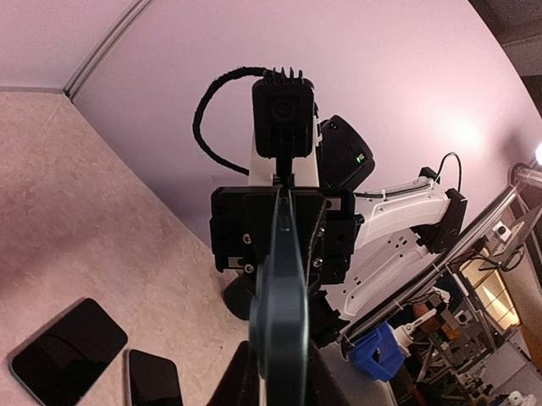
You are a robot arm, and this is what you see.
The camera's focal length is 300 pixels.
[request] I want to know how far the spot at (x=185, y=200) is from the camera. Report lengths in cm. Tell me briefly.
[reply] 70.8 cm from the camera.
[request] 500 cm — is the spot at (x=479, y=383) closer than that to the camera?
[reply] yes
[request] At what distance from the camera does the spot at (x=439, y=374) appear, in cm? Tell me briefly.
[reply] Around 281.2 cm.
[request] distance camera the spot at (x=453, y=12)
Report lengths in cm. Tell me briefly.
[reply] About 55.6 cm from the camera.
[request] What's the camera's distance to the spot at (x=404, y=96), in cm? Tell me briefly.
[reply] Maybe 62.6 cm.
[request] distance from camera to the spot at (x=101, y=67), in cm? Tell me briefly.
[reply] Roughly 62.6 cm from the viewpoint.
